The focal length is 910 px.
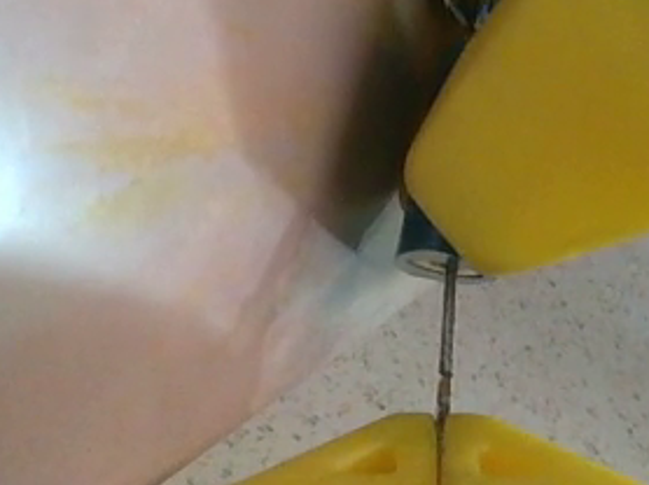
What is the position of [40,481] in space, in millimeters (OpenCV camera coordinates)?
(-19, 16, 66)

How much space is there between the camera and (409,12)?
0.090 metres

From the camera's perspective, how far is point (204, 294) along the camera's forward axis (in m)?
0.075

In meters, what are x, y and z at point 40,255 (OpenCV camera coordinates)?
(-0.017, 0.001, 0.058)

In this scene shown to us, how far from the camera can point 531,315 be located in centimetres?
36.5

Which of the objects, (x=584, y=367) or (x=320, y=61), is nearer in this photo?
(x=320, y=61)

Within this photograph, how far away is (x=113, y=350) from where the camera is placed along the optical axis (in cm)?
6.7

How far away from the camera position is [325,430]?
27.6 centimetres

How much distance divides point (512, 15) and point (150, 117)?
0.036m

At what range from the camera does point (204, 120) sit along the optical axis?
6.7 centimetres

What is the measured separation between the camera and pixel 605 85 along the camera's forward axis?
7.7 cm

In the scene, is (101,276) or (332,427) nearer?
(101,276)

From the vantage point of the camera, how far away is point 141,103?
0.199 feet

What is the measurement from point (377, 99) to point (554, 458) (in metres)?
0.038

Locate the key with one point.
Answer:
(447, 381)

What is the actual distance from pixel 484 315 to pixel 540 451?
0.270m

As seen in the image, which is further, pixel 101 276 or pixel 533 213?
pixel 533 213

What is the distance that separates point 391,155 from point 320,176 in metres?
0.015
